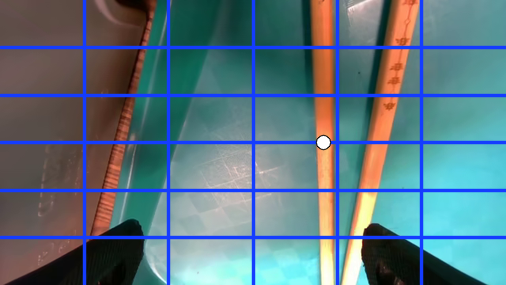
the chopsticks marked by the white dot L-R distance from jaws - right 1.1 inches
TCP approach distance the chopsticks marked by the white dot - 0.9 inches
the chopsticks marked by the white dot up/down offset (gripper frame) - up 1.0 inches
